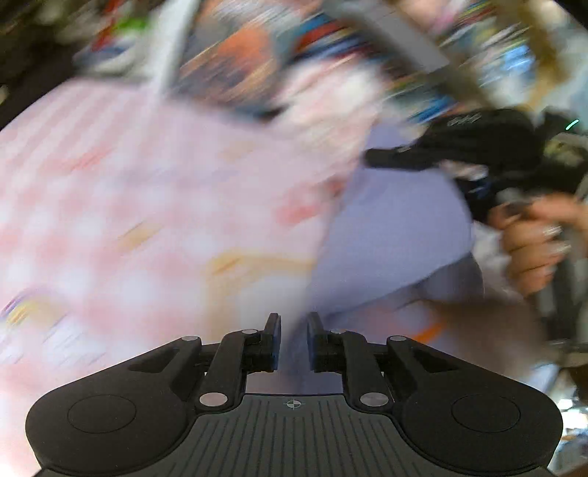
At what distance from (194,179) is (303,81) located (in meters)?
0.263

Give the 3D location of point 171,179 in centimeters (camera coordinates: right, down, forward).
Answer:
(-12.9, -7.6, 26.0)

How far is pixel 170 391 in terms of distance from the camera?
5.9 centimetres

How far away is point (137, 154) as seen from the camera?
0.260 metres

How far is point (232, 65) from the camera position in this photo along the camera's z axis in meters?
0.343

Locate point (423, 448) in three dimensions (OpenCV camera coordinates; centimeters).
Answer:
(2.6, 3.9, 4.0)

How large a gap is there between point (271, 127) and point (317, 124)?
0.083 metres

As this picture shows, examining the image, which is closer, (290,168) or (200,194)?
(200,194)

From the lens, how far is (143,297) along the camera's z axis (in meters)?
0.174

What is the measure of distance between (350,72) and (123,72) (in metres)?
0.420

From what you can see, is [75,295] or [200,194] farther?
[200,194]

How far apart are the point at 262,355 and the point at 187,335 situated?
4.15 inches

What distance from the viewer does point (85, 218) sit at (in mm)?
185

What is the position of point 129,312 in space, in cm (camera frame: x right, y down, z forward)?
(-11.5, 4.1, 16.2)

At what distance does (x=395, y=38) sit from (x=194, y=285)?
1.654 feet

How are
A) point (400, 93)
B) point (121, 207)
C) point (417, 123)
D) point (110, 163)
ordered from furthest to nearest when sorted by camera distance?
point (417, 123) > point (400, 93) > point (110, 163) > point (121, 207)

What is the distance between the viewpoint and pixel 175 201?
245 mm

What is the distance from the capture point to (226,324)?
193 mm

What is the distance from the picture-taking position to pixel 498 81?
408 mm

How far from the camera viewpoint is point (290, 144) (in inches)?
17.10

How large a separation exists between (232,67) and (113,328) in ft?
1.277

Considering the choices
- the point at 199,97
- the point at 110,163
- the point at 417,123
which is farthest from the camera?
the point at 417,123

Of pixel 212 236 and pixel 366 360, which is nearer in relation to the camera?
pixel 366 360
